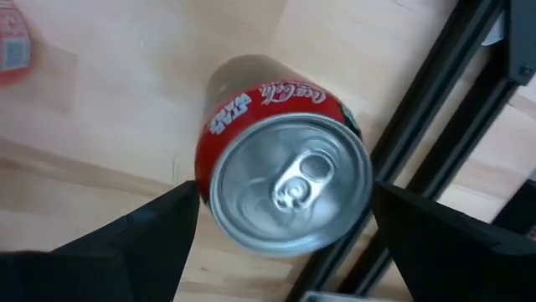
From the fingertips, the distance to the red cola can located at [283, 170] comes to 0.9 in.
